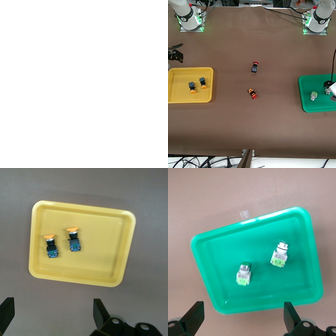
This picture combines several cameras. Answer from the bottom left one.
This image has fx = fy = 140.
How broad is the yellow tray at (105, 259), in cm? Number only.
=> 33.4
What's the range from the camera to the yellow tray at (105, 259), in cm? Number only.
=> 48.9
